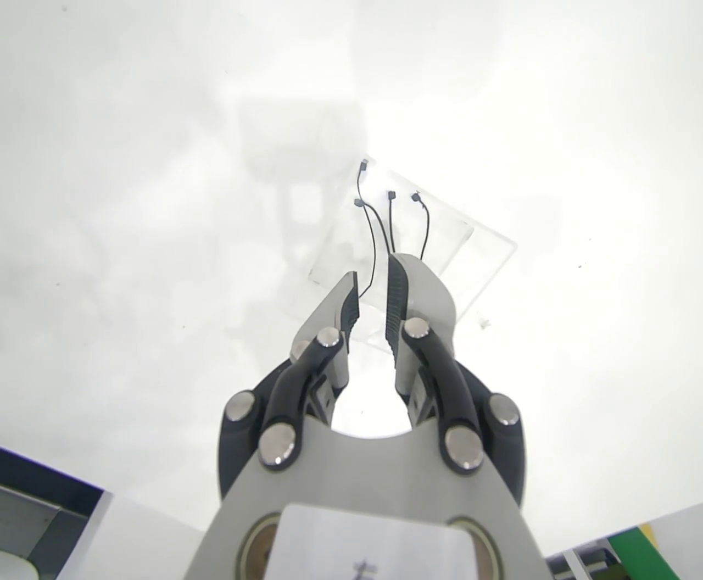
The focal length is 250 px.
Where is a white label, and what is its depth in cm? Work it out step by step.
Pixel: (318, 542)
Endpoints: (274, 541), (472, 541)
Apparent span = 472 - 274 = 198 px
Physical span ≈ 3.5 cm
Distance = focal length · physical span / apparent span = 250 · 3.5 / 198 = 4.4 cm
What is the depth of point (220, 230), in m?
0.15
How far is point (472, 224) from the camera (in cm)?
16.2
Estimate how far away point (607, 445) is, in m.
0.27
